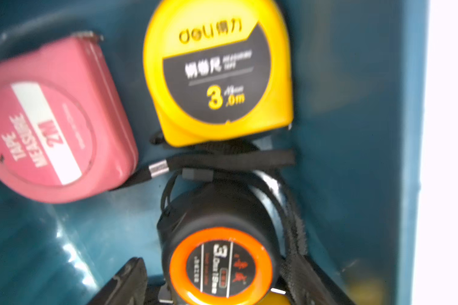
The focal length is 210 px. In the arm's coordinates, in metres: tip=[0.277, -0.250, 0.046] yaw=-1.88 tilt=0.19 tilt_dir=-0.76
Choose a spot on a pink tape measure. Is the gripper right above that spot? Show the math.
Pink tape measure: pixel (50, 123)
Spot straight below the gripper: (211, 264)
Offset right in the picture ≈ -0.060 m
Offset up in the picture ≈ 0.062 m
Picture right, in the arm's axes = (cos(yaw), sin(yaw)) = (cos(-1.88), sin(-1.88)) = (-0.304, -0.953)
Picture up, in the arm's axes = (-sin(yaw), cos(yaw)) = (0.953, -0.304)
Move = offset right × picture right + offset up × picture up = -0.060 × (-0.304, -0.953) + 0.062 × (0.953, -0.304) = (0.077, 0.038) m
Target = tip + move = (0.277, -0.250) + (0.077, 0.038) = (0.354, -0.212) m
Distance to move = √(0.077² + 0.038²) = 0.086 m
Lined up (within 0.02 m)? 0.086 ≥ 0.02, so no
